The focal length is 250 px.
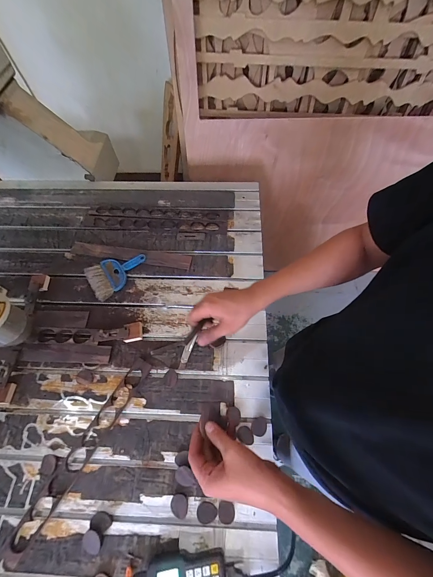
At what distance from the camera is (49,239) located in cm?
88.3

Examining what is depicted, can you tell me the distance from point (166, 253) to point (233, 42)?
0.91m

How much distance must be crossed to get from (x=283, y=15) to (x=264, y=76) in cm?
18.8

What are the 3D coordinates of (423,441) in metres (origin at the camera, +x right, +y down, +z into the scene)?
(0.181, 0.133, 0.222)

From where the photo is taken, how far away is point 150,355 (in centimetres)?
70.6

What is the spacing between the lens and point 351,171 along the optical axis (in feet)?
4.02

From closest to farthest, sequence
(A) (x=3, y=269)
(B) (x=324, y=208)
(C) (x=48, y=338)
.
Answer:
(C) (x=48, y=338) < (A) (x=3, y=269) < (B) (x=324, y=208)

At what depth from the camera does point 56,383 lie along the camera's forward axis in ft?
2.24

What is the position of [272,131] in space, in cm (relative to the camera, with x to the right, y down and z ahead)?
(23.8, -67.0, 108.6)

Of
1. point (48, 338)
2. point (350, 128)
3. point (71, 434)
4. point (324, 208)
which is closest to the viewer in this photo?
point (71, 434)

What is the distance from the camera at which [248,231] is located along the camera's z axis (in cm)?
91.1

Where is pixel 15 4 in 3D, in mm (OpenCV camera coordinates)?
(-853, -1205, 1080)

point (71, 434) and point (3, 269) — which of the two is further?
point (3, 269)

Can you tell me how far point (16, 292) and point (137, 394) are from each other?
1.694 feet

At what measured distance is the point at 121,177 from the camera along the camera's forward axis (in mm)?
1933

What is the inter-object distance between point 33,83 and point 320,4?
1526 millimetres

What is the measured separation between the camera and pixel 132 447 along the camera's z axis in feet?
2.00

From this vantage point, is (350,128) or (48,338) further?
(350,128)

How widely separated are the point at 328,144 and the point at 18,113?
118.8 cm

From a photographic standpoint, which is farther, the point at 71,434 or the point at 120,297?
the point at 120,297

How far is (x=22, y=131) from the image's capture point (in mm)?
874

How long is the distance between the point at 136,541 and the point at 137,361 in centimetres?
37.0

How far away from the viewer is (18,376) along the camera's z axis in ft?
2.28
